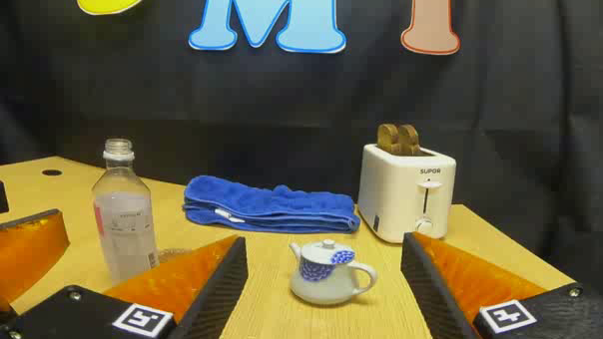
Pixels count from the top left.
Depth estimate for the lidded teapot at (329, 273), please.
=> 32.4 centimeters.
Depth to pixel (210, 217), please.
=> 53.4 centimeters.
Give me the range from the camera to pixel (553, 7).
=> 48.9 centimeters.
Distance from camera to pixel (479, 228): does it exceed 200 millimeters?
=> Yes.
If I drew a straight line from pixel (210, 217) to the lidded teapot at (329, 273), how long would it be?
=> 28.0 centimeters.
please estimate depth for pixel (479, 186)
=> 68.4 centimeters.
